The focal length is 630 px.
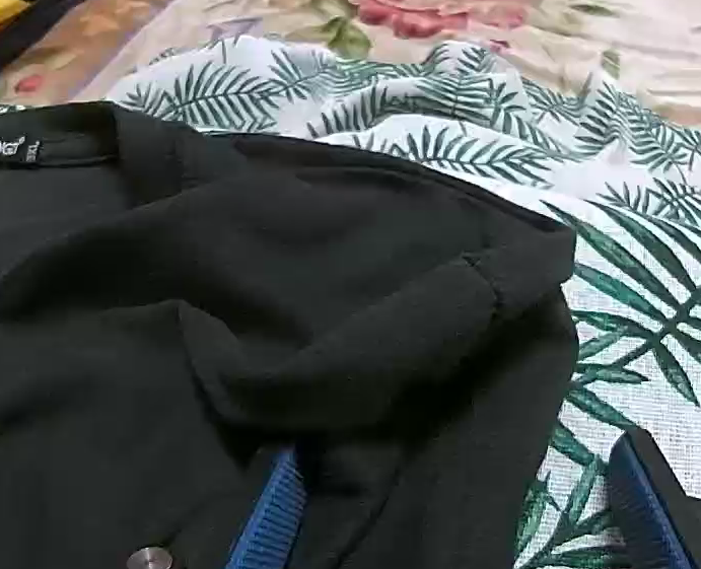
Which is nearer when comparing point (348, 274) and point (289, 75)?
point (348, 274)

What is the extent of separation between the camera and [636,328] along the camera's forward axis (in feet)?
0.449

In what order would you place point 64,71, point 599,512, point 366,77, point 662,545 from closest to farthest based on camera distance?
point 662,545
point 599,512
point 366,77
point 64,71

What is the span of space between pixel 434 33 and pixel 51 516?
74.8 centimetres

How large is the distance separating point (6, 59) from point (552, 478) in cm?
95.6

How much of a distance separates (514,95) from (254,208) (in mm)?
461

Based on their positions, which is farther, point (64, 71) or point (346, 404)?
point (64, 71)

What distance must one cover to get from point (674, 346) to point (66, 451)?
5.78 inches

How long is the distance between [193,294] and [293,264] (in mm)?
26

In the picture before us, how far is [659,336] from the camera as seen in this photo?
13.4 centimetres

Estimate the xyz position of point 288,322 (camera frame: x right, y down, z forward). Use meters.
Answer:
(-0.015, 0.009, 0.146)

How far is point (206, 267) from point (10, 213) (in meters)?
0.099

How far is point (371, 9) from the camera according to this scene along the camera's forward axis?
2.704 ft

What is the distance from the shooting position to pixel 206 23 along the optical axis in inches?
33.91

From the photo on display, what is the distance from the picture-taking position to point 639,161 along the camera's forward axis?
52.2 cm

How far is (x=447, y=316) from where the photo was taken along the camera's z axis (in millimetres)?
117

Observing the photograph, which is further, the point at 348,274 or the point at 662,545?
the point at 348,274

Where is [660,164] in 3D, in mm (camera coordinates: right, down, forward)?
(292, -116, 535)

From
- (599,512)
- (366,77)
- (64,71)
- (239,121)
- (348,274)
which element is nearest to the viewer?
(599,512)

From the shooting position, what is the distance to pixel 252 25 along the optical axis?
83.8cm

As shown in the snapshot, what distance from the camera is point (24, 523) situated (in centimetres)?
12.6

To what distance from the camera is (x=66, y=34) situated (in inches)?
33.25

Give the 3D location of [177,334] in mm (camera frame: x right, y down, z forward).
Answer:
(-43, 12, 150)
